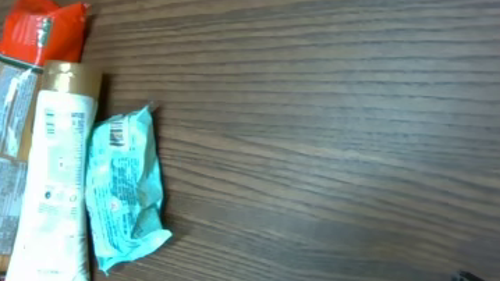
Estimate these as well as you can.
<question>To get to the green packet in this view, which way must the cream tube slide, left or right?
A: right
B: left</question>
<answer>A</answer>
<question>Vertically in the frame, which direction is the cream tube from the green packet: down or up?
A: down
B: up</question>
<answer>A</answer>
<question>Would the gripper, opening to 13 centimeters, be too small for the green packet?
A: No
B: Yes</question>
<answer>A</answer>
